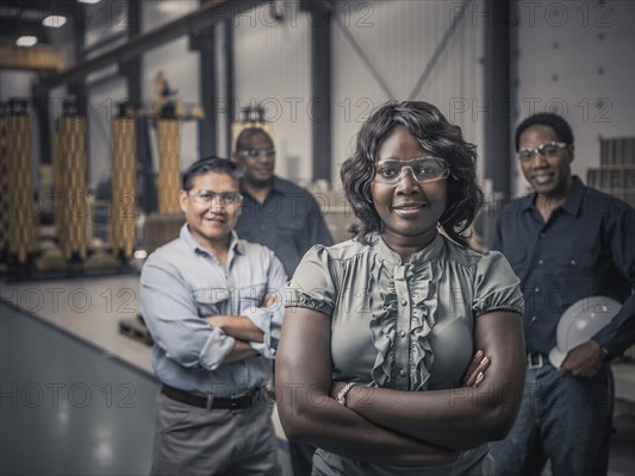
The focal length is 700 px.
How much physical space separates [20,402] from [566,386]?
4309 mm

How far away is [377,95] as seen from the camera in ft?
32.2

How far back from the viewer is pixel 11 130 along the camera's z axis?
10.2 metres

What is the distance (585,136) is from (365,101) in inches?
145

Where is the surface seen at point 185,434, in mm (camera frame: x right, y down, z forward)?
(-493, 735, 2630)

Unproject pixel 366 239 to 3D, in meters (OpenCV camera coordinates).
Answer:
(0.11, 0.00, 1.64)

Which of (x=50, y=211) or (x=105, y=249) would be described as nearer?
(x=105, y=249)

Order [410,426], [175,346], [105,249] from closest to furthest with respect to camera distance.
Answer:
[410,426] < [175,346] < [105,249]

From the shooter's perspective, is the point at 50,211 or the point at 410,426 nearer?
the point at 410,426

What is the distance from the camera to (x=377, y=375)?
1526 mm

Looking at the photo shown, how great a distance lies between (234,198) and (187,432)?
35.2 inches

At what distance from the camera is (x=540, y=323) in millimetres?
2676

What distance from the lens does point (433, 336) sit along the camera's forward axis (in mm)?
1506

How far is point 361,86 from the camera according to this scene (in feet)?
33.5

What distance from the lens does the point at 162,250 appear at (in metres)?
2.67

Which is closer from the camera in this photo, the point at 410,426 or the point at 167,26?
the point at 410,426

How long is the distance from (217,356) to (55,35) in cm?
2082

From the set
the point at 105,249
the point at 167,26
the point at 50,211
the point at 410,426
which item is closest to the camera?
the point at 410,426

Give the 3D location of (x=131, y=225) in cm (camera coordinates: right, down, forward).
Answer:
(-209, -14, 796)

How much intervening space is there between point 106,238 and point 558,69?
42.9 feet

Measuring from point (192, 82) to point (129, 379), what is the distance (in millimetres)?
9994

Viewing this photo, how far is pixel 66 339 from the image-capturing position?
298 inches

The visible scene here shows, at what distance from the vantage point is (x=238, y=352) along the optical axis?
2551 mm
